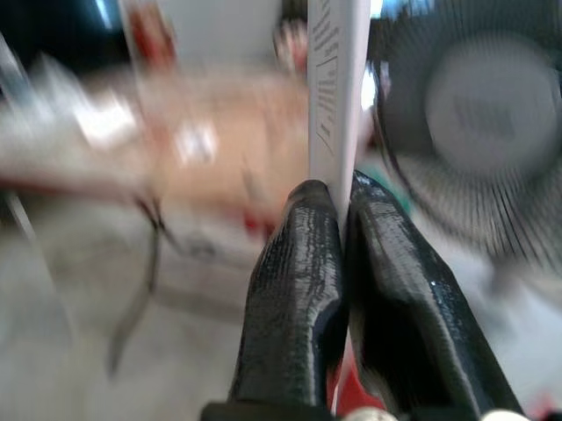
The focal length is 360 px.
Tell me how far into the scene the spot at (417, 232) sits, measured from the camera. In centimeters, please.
6.3 cm
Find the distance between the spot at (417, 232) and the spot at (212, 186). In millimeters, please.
423 mm
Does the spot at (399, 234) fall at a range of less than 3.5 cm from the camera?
nope
